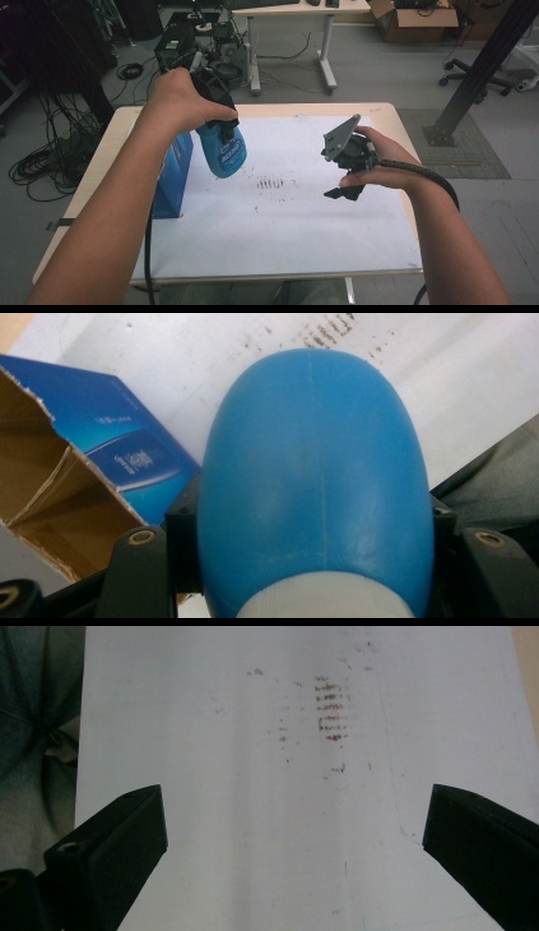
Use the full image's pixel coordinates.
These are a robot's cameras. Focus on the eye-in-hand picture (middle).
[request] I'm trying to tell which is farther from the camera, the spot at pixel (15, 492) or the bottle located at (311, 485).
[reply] The spot at pixel (15, 492).
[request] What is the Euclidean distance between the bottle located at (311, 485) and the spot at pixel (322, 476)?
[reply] Approx. 3mm.
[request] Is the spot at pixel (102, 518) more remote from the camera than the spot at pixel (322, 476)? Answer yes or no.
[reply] Yes.
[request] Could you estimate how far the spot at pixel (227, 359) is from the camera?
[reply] Approx. 342mm.
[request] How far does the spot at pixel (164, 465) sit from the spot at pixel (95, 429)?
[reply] Approx. 77mm.
